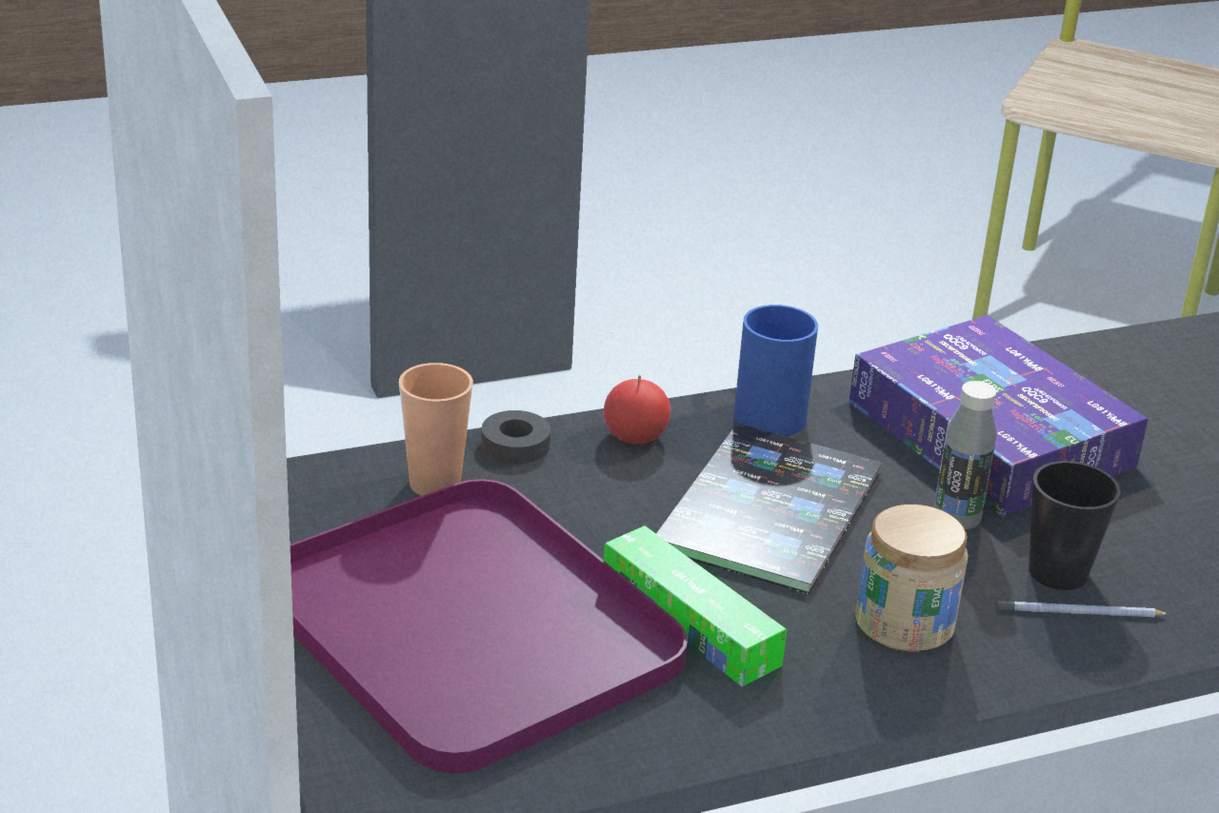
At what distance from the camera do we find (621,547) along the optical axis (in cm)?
170.2

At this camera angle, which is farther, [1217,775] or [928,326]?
[928,326]

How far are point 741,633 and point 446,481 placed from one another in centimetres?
34.7

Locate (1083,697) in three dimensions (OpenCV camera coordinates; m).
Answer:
(0.388, 0.239, 1.625)

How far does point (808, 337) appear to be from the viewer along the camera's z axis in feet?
6.206

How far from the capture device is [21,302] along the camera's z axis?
372.1 centimetres

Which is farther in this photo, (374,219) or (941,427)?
(374,219)

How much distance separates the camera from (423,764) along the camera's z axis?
1512 millimetres

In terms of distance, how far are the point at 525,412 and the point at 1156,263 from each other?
2524 millimetres

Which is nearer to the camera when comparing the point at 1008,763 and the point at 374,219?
the point at 1008,763

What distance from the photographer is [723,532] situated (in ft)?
5.830

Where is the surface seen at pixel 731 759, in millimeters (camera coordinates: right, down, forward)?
(95, 274, 1538)

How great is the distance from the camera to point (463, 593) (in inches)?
66.73

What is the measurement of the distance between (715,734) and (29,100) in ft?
11.090

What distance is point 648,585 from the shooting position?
5.495ft

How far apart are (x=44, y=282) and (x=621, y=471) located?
2.227 meters

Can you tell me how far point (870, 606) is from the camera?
5.432 feet
